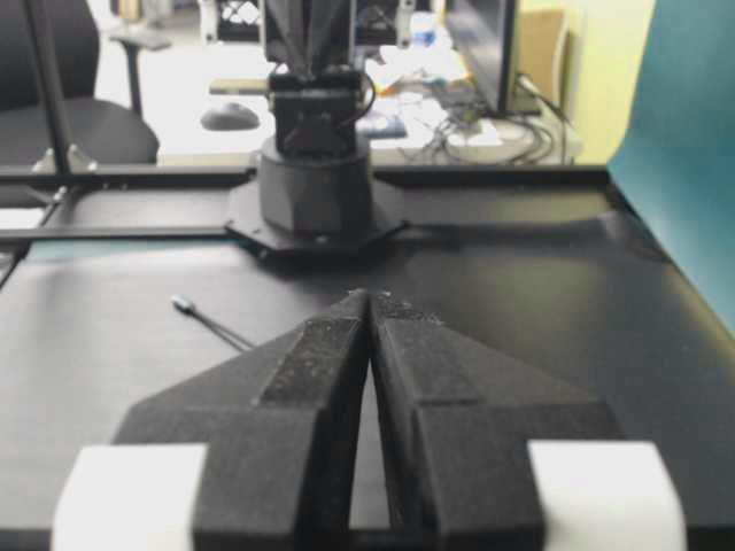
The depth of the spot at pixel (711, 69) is 0.60m.
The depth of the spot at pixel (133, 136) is 1.56m.
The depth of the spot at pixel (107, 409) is 0.49m.
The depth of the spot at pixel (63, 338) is 0.56m.
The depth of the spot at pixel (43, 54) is 0.75m.
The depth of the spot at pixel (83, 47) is 1.66m.
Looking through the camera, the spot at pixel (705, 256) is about 0.62m away.
